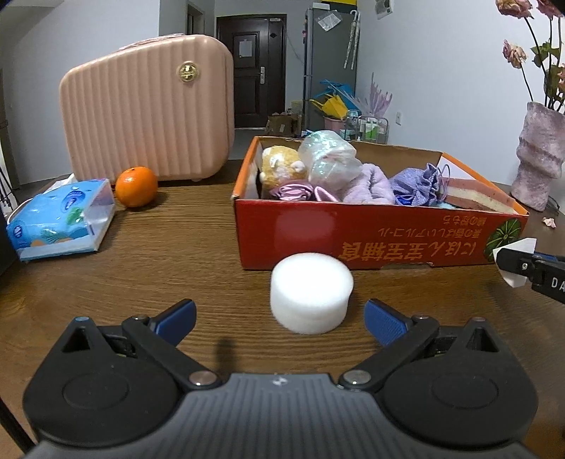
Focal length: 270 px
(1) Any idea how wide the round white foam cylinder is, in inches? Use a full sentence.
Solution: From the image, the width of the round white foam cylinder is estimated at 2.1 inches.
(2) The round white foam cylinder or the pink ribbed case, farther from camera? Use a full sentence.
Solution: When the round white foam cylinder and the pink ribbed case are compared by camera distance, the farther is the pink ribbed case.
(3) Estimate the camera's range to the orange box. Answer in inches. Use a full sentence.
Solution: The estimated depth of the orange box from the camera is 8.3 inches.
